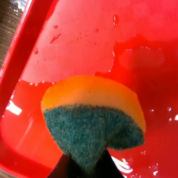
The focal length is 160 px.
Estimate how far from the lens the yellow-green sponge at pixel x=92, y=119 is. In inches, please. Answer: 2.7 inches
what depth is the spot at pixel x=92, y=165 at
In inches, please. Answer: 2.6 inches
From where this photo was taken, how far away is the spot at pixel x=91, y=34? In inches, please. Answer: 5.5 inches
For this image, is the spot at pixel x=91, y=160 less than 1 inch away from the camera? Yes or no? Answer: no
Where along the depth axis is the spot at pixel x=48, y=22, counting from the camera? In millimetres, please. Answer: 137 millimetres
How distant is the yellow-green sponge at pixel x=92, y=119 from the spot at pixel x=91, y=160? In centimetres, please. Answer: 1.7 centimetres
